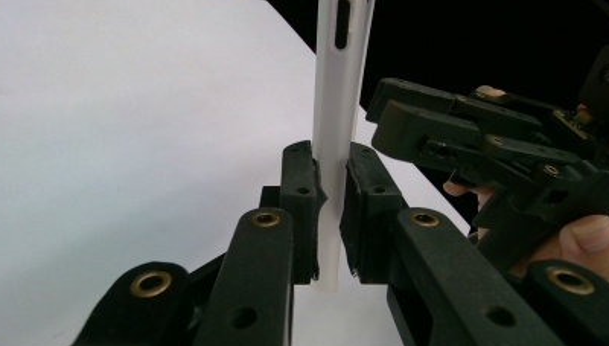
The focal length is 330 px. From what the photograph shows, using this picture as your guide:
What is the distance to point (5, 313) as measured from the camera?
0.518ft

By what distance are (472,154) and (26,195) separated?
0.240 meters

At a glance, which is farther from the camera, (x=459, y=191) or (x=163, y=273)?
(x=459, y=191)

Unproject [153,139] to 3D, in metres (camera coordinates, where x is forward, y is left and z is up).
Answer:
(0.264, 0.121, 0.027)

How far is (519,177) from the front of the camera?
0.136 meters

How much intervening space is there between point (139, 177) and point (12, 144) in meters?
0.073

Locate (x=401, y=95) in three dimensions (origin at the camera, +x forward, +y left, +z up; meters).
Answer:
(0.164, -0.048, 0.039)

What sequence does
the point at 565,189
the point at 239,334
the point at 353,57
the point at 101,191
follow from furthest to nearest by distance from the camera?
the point at 101,191
the point at 565,189
the point at 353,57
the point at 239,334

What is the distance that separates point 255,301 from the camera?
52 mm

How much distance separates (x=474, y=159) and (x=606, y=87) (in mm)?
82

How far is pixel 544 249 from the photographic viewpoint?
0.588 feet

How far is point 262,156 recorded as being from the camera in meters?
0.328

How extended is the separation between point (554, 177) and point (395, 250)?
93 mm

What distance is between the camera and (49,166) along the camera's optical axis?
0.206 metres

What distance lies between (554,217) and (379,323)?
7.58 inches

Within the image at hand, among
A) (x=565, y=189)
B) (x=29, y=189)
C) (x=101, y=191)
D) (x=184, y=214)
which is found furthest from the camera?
(x=184, y=214)

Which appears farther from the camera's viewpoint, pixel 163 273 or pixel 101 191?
pixel 101 191

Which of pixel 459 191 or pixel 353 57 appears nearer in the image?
pixel 353 57

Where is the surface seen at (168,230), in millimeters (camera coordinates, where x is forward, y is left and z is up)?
(228, 94, -40)

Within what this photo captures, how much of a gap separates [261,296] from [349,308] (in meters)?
0.252

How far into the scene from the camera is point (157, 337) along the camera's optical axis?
0.048 m

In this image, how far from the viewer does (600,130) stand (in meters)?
0.159

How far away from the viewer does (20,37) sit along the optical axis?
24.6 centimetres
